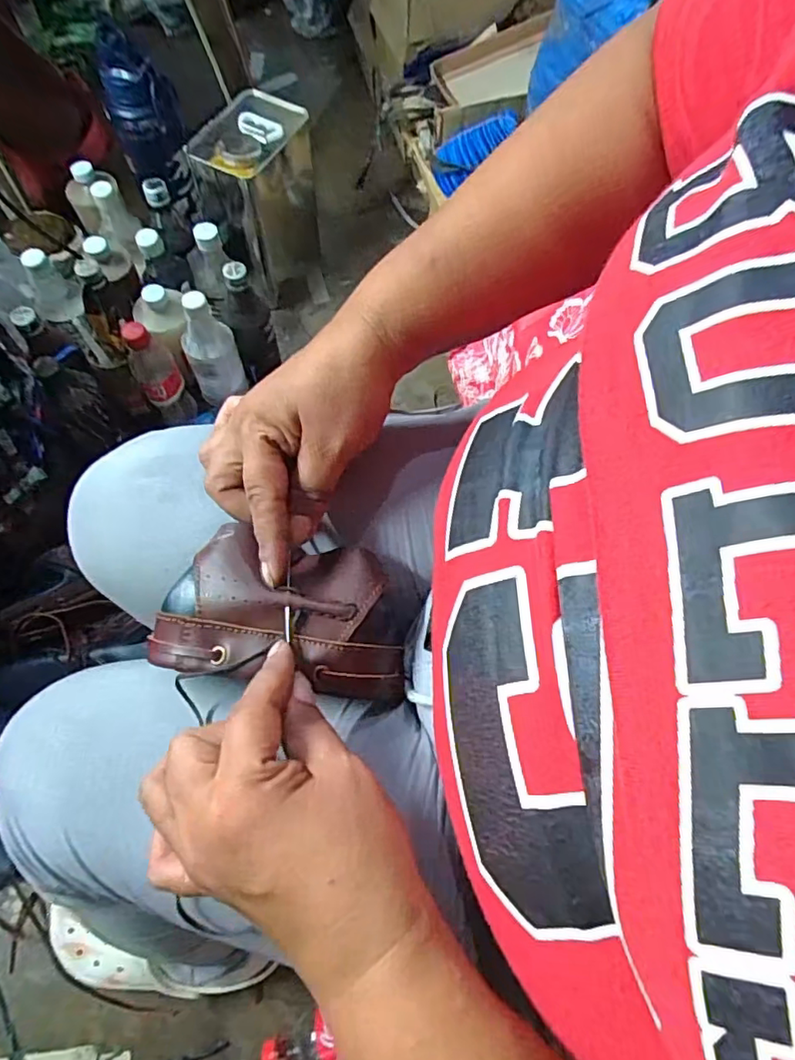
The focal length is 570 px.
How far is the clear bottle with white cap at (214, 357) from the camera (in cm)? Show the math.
Endpoints: (188, 292), (230, 397)
Physical size ≈ 15.3 cm
Size in the image = √((230 − 188)² + (397 − 292)²) = 113 px
Depth = focal length × physical size / size in the image = 570 × 15.3 / 113 = 77.2 cm
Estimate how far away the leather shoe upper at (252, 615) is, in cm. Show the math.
Endpoints: (157, 614), (403, 651)
Physical size ≈ 13.3 cm
Size in the image = √((403 − 157)² + (651 − 614)²) = 249 px
Depth = focal length × physical size / size in the image = 570 × 13.3 / 249 = 30.4 cm
